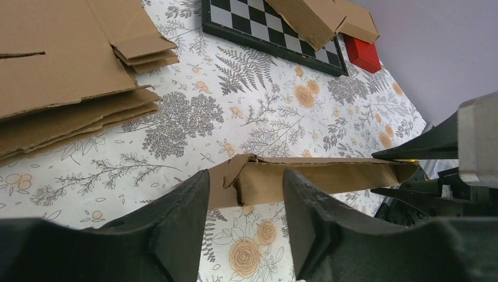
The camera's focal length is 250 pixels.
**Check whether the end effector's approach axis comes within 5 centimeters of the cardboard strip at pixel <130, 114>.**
No.

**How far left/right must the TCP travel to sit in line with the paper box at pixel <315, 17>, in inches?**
Right by 4.7 inches.

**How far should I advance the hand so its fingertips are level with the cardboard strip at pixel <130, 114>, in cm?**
Roughly 9.4 centimeters.

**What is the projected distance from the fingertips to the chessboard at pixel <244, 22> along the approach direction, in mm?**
Roughly 342 millimeters.

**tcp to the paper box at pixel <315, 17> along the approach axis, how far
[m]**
Roughly 0.382 meters.

